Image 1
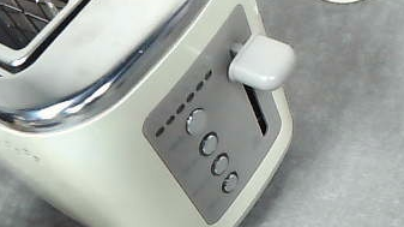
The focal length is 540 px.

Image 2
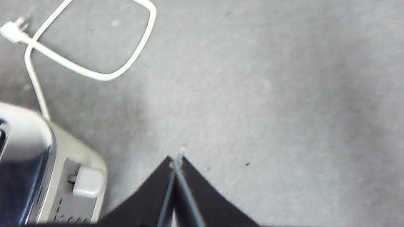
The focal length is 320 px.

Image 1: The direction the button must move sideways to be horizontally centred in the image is left.
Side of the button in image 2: left.
